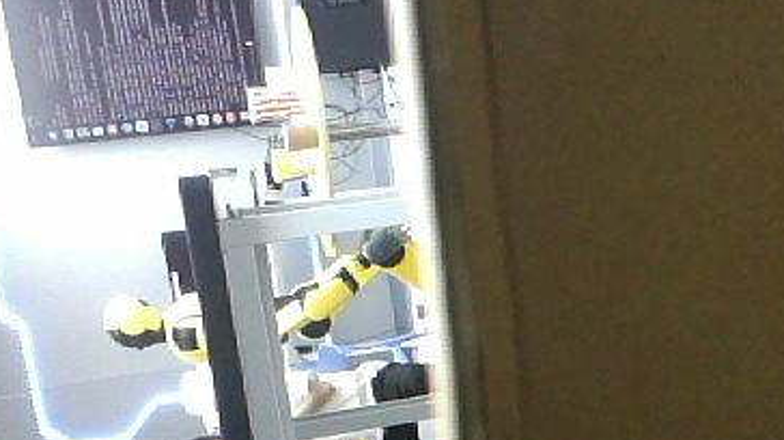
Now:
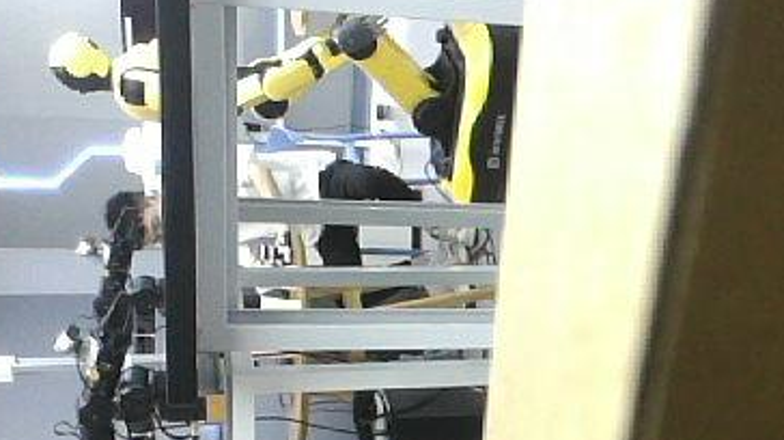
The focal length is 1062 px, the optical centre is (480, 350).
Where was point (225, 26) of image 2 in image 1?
[257, 264]
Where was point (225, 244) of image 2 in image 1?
out of view
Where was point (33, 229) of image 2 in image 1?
out of view
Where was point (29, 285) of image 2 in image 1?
out of view
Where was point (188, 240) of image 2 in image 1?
out of view
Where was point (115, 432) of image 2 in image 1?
out of view
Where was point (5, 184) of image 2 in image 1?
out of view
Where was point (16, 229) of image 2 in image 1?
out of view
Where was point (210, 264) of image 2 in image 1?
out of view
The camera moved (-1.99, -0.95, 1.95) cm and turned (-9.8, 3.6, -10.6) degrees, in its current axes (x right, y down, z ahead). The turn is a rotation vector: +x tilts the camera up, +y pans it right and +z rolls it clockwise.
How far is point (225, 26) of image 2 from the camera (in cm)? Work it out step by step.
Match in image 1: (257, 264)
Lens distortion: small
With the camera's turn undone = (257, 264) rotated by (9.8, -3.6, 10.6) degrees = (216, 26)
Disparity in x = 216 - 225 = -9 px, too small to triangulate
Depth ≈ 185.5 cm
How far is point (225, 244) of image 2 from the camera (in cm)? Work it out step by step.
Match in image 1: out of view, so can't triangulate
Depth ≈ 197.0 cm
